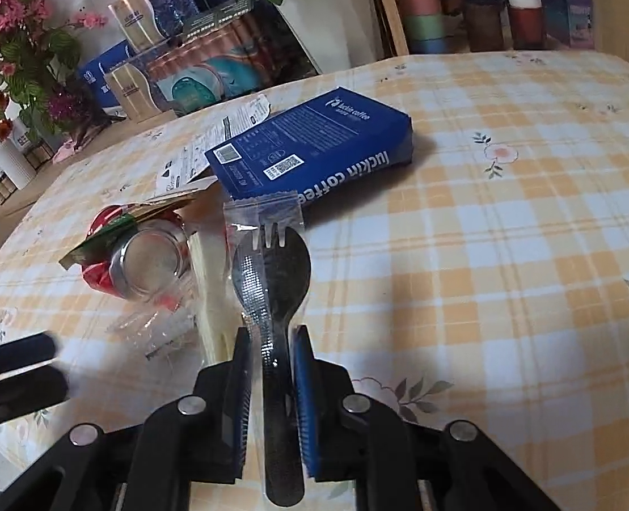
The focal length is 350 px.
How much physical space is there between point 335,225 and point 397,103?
19.9 centimetres

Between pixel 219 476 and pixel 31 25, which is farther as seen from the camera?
pixel 31 25

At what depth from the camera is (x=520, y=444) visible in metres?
0.121

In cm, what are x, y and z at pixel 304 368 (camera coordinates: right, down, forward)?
(-0.2, 3.2, 9.5)

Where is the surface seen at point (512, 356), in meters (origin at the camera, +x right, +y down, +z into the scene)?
(0.101, 0.050, 0.151)

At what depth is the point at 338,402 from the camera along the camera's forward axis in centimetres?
8.2

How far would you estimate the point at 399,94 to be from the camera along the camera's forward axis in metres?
0.373

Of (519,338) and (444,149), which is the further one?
(444,149)

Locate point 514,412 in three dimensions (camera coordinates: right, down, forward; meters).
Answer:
(0.096, 0.072, 0.132)

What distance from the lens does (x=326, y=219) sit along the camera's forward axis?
0.258 meters

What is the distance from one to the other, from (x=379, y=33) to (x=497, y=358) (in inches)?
21.33

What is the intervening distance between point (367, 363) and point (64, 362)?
0.247 m

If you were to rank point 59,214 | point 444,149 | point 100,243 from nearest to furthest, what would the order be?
point 100,243 → point 444,149 → point 59,214

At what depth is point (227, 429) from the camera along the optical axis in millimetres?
70

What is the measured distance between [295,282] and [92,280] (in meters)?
0.193

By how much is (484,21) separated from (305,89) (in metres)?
0.340

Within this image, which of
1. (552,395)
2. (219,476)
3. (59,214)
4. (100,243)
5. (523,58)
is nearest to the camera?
(219,476)

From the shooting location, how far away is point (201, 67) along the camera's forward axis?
1.687ft

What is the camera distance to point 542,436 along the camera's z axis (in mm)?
119

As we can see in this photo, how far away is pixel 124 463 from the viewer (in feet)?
0.194

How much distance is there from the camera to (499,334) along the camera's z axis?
16.1cm

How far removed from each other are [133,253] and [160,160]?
0.284 meters

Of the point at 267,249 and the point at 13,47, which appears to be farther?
the point at 13,47
